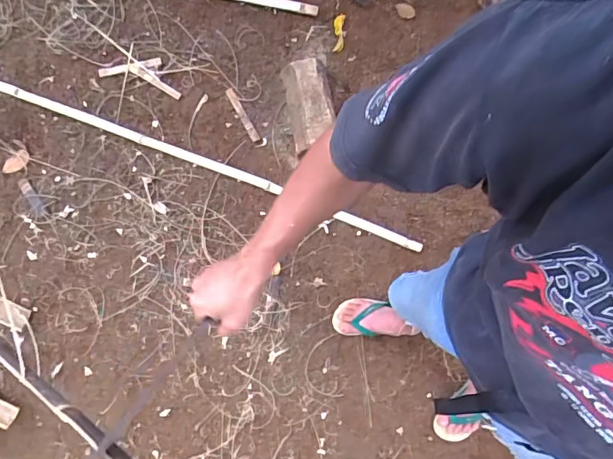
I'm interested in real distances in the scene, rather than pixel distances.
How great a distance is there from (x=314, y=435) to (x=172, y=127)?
1038 mm

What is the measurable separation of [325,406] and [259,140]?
32.75 inches

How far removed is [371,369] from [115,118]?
1.114 m

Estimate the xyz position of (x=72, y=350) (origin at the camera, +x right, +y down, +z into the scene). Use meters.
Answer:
(-0.689, 0.355, 1.371)

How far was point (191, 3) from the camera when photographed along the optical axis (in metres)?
1.581

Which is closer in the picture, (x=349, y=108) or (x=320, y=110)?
(x=349, y=108)

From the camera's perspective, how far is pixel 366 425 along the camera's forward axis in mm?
1395

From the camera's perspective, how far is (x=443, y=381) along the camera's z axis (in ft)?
4.730

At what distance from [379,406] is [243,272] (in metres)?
0.970

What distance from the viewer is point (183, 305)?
140.8cm

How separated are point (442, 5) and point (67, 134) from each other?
4.156 feet

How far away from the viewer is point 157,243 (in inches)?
56.36

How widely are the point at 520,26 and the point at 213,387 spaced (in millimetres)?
1324

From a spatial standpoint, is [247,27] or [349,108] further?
[247,27]

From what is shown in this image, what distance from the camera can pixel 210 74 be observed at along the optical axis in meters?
1.552

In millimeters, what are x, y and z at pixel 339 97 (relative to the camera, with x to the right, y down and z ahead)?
(104, -429, 1552)

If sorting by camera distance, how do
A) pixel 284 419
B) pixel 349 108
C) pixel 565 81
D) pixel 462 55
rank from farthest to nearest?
pixel 284 419 → pixel 349 108 → pixel 462 55 → pixel 565 81

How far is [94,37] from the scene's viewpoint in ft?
5.050

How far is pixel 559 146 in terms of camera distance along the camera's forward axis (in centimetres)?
24.0

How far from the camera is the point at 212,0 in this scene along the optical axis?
157.6 centimetres

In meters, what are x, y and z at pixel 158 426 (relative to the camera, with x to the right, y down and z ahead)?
(-0.429, 0.569, 1.369)

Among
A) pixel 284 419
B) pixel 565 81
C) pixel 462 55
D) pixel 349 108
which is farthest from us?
pixel 284 419

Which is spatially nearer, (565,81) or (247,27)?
(565,81)
